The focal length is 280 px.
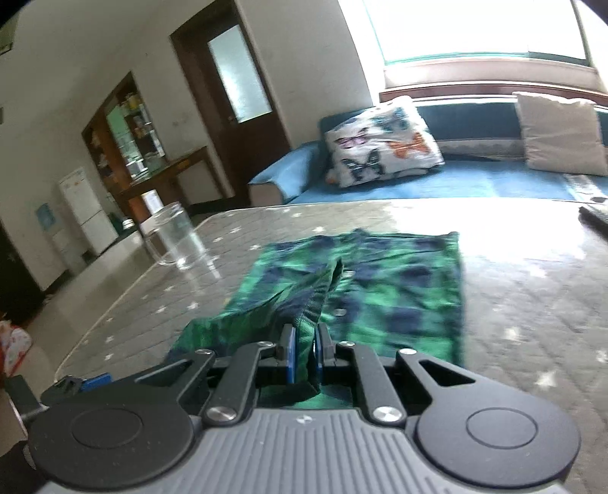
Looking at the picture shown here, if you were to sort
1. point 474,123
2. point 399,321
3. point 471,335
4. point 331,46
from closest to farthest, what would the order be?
point 471,335, point 399,321, point 474,123, point 331,46

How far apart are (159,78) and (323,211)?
9.510 feet

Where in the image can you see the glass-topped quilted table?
(524, 289)

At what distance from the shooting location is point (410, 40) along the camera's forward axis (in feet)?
5.729

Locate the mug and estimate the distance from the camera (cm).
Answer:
[173, 235], 58.0 cm

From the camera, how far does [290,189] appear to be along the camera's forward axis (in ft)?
5.168

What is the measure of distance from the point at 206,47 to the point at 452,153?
247.8cm

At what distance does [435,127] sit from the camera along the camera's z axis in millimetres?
1463

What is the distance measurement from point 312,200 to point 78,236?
14.390ft

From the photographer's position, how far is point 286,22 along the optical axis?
1506 mm

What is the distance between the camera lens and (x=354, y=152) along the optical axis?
1506 mm

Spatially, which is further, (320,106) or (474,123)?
(320,106)

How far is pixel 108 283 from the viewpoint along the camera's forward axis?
8.923 ft

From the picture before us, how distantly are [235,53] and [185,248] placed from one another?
252.6 cm

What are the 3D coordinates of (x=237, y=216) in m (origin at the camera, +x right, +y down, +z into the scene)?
(-0.191, -0.139, 0.790)

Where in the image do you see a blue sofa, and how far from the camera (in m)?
[418,186], 1.313 m

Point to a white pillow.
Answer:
(562,133)

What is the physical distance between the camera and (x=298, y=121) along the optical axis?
2039mm

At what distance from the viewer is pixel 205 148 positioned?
260.1 cm

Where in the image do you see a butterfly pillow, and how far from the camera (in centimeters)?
(380, 140), 145.6 centimeters

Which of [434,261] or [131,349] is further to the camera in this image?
[131,349]

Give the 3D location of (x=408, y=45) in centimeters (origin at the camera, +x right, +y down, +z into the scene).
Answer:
(91.2, -191.7, 178.3)
